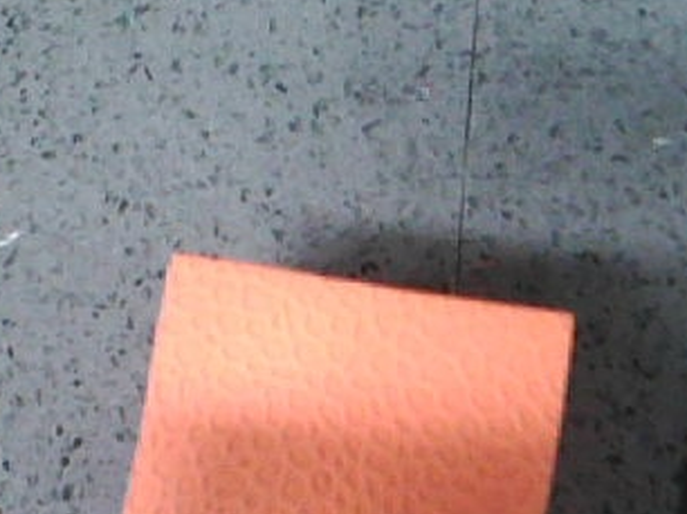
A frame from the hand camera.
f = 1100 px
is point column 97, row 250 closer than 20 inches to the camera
Yes.
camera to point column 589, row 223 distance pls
Roughly 8.8 inches.
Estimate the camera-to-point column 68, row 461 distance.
Depth: 8.8 inches.
